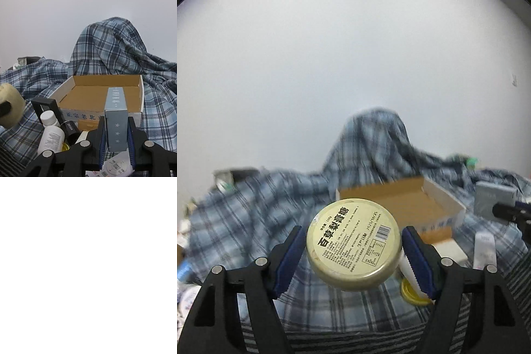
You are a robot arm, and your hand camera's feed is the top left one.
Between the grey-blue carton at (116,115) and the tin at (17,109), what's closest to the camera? grey-blue carton
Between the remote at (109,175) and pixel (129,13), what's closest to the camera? remote at (109,175)
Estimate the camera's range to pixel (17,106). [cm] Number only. 17.7
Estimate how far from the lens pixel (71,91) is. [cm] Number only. 42.3
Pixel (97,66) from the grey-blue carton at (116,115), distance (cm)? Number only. 34.7
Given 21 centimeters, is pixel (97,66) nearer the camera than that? No.
